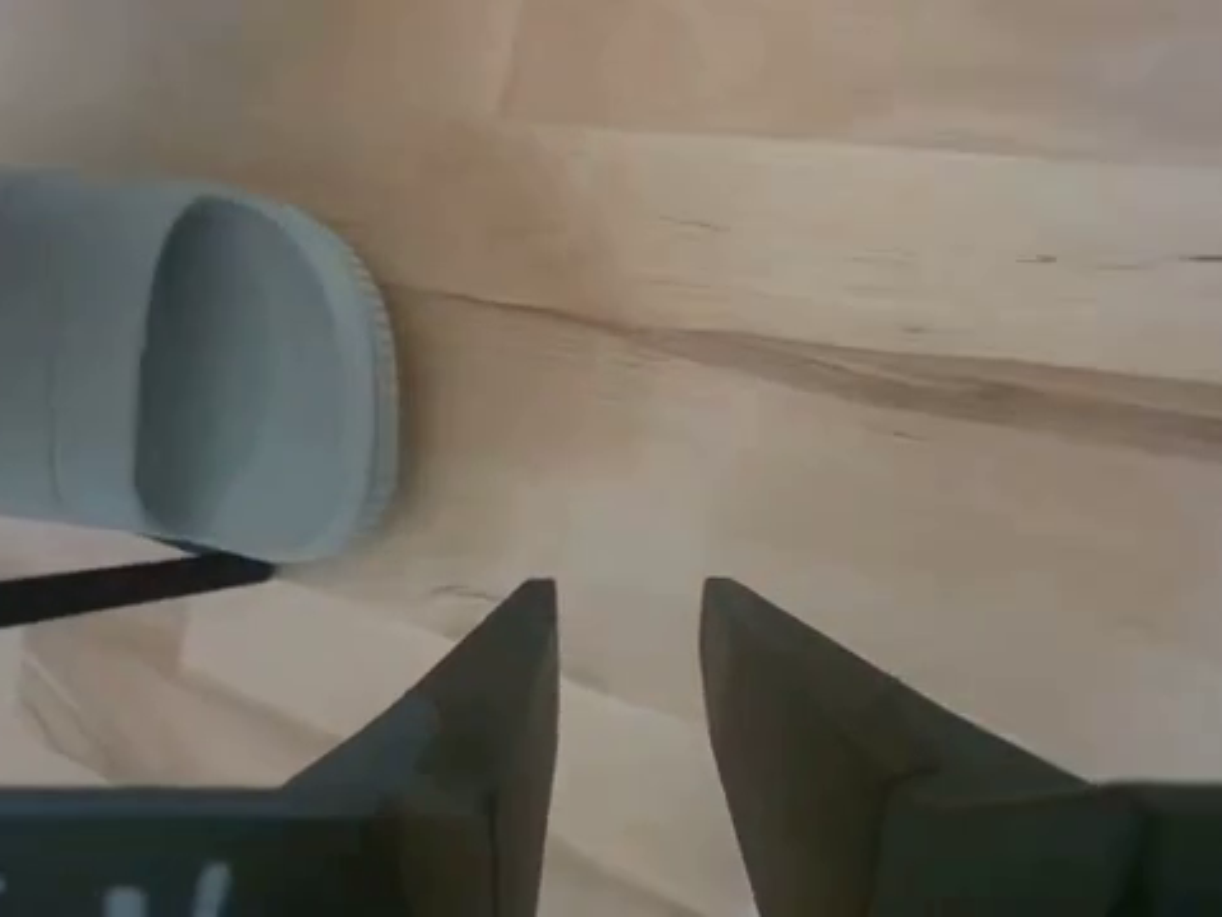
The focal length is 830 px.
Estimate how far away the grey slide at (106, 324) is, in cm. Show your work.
Actual size ≈ 9.4 cm
Endpoints: (75, 522), (130, 180)
Apparent size = √((130 - 75)² + (522 - 180)²) = 346 px
Depth = focal length × actual size / apparent size = 830 × 9.4 / 346 = 22.5 cm
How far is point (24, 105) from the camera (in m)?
0.301
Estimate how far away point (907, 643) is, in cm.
18.2
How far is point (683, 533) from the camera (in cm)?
20.2
